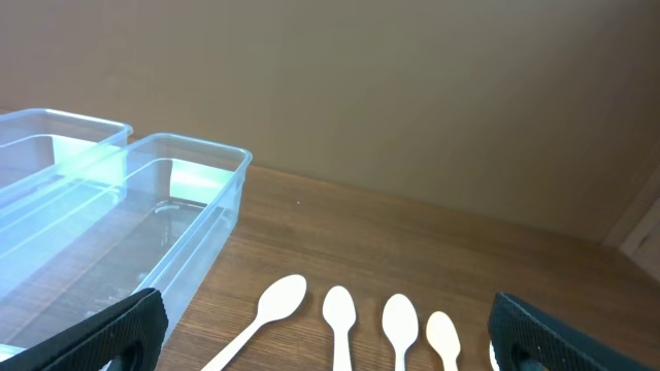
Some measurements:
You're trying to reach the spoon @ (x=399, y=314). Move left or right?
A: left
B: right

B: right

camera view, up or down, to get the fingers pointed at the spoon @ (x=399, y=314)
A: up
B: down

B: down

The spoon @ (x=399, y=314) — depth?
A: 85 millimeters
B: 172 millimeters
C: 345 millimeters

C: 345 millimeters

